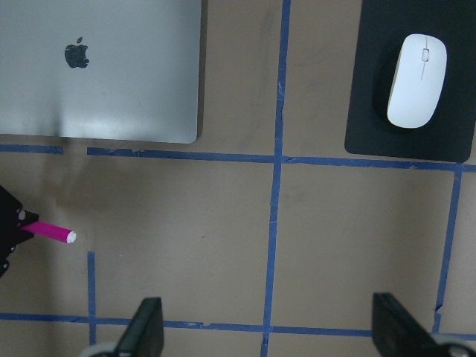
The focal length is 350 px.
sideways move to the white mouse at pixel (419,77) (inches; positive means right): 8
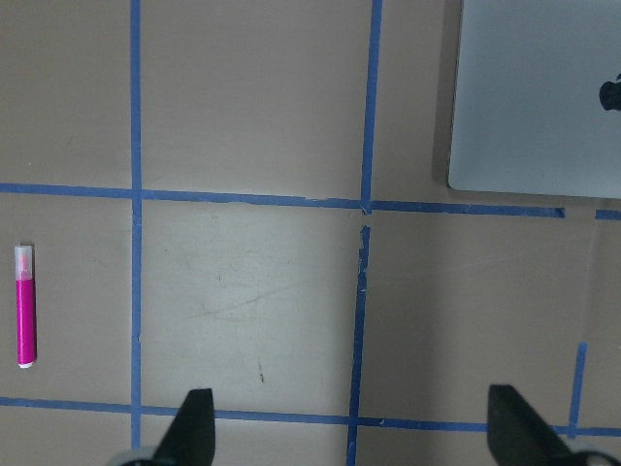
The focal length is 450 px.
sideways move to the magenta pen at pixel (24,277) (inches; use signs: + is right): -13
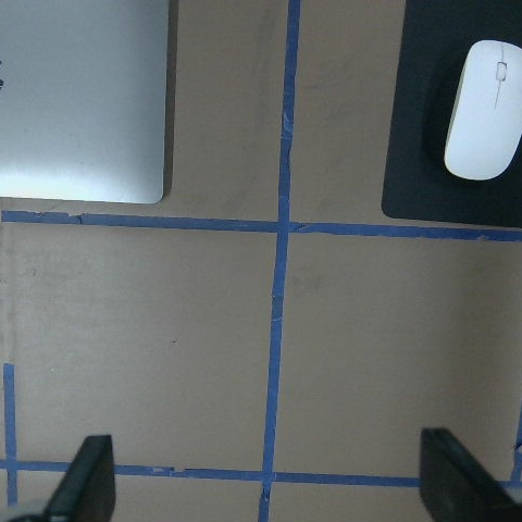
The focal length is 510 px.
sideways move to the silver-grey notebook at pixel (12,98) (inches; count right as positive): -8
